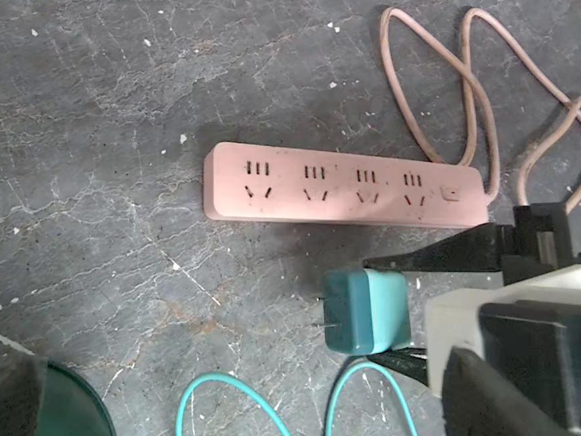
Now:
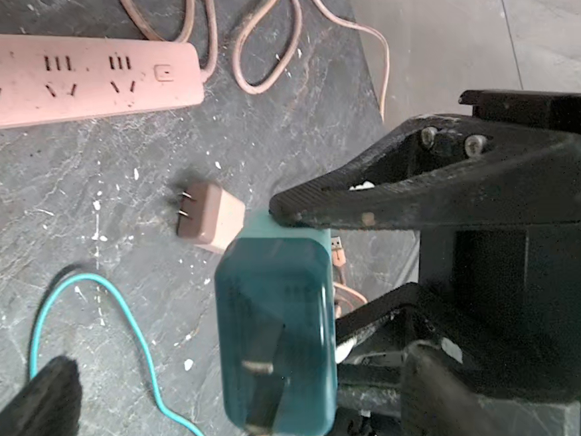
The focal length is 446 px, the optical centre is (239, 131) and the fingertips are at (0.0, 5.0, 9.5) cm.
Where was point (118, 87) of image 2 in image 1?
[410, 201]
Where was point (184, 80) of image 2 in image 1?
[469, 202]
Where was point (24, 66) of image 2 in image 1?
[343, 176]
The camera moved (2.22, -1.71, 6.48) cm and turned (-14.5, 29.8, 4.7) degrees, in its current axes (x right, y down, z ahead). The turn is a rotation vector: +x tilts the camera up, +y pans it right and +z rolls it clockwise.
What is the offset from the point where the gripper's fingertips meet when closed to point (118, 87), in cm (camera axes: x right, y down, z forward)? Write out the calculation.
In image 1: (410, 201)
Lens distortion: small
Corrected for the turn = (410, 201) rotated by (14.5, -29.8, -4.7) degrees = (169, 80)
Shift in x = 169 - 118 = 51 px
Pixels from centre = 169 - 239 = -70 px
Depth = (focal length · move right - pixels from centre · move ahead) / shift = (446 · 2.22 - (-70) · 6.48) / 51 = (990.12 - (-453.6)) / 51 = 1443.72 / 51 = 28.3 cm
Right of the camera ≈ -7.6 cm
Down from the camera ≈ -2.6 cm
Offset = (right, down, depth) - fingertips = (-7.6, -2.6, 28.3) - (0.0, 5.0, 9.5) = (-7.6, -7.6, 18.8) cm
Would closing now pinch that exact spot? no
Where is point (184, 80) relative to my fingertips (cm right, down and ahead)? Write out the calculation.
In image 1: (469, 202)
Lens distortion: small
Corrected for the turn = (469, 202) rotated by (14.5, -29.8, -4.7) degrees = (218, 77)
Shift in x = 218 - 184 = 34 px
Pixels from centre = 218 - 239 = -21 px
Depth = (focal length · move right - pixels from centre · move ahead) / shift = (446 · 2.22 - (-21) · 6.48) / 34 = (990.12 - (-136.08)) / 34 = 1126.2 / 34 = 33.1 cm
Right of the camera ≈ -4.0 cm
Down from the camera ≈ -3.5 cm
Offset = (right, down, depth) - fingertips = (-4.0, -3.5, 33.1) - (0.0, 5.0, 9.5) = (-4.0, -8.5, 23.6) cm
Would closing now pinch that exact spot? no
